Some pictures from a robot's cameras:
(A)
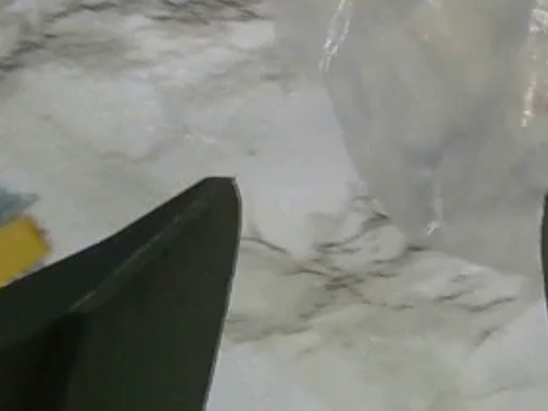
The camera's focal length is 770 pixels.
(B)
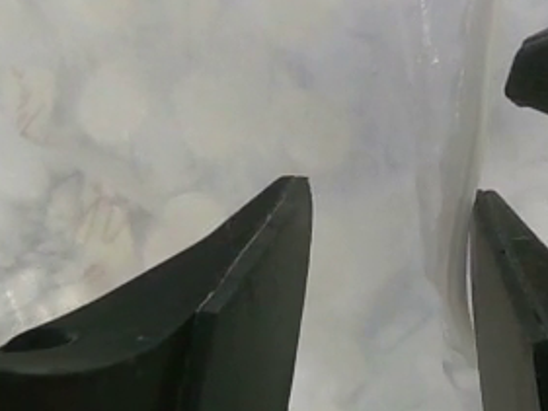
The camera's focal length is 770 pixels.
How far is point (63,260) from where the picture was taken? Somewhere near 345 mm.
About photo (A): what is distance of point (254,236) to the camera About 302 mm.
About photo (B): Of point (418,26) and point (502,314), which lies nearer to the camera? Point (502,314) is in front.
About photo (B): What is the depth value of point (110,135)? Around 337 mm.
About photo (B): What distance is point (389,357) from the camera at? That's 365 mm.
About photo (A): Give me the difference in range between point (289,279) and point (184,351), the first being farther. 179 mm, approximately.
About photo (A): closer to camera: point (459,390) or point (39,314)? The closer one is point (39,314).
